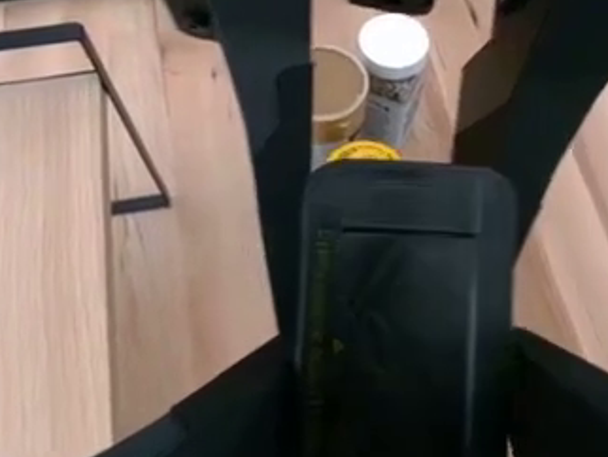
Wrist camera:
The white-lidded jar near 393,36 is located 320 mm from the end effector's fingertips.
